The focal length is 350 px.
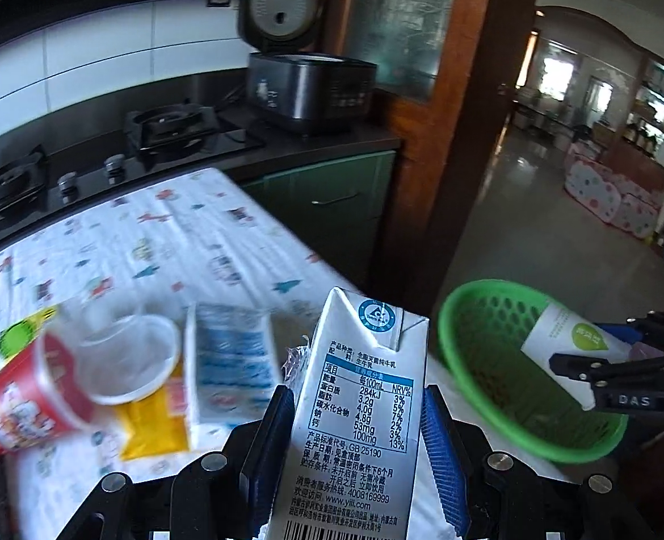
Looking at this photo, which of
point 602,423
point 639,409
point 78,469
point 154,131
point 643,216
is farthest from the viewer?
point 643,216

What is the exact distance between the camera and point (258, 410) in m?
0.209

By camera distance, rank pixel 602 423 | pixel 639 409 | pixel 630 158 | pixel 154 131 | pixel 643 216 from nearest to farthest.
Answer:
pixel 639 409, pixel 602 423, pixel 154 131, pixel 643 216, pixel 630 158

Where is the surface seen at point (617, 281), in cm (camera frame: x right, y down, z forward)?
(205.7, 2.1, 192.3)

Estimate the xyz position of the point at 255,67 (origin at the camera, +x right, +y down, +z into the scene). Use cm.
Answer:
(-19.6, -50.6, 75.5)

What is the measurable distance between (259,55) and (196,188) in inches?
18.38

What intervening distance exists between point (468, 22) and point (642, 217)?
3371 millimetres

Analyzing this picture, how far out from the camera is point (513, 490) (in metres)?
0.059

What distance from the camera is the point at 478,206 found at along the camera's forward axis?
2.377 metres

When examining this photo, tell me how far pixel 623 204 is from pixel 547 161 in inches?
63.94

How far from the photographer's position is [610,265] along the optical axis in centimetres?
207.6

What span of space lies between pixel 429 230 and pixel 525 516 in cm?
100.7

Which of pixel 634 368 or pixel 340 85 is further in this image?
pixel 340 85

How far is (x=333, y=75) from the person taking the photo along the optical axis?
69.5 cm

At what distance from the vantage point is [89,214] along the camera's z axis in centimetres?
44.9

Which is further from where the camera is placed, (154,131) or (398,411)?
(154,131)

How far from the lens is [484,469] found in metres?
0.068

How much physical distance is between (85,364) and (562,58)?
18.832ft

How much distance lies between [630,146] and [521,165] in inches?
62.46

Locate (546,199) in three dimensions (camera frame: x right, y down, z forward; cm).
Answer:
(197.5, -71.2, 279.0)

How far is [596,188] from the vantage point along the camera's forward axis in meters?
2.695

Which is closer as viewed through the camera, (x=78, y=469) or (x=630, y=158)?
(x=78, y=469)

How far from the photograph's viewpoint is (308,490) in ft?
0.269
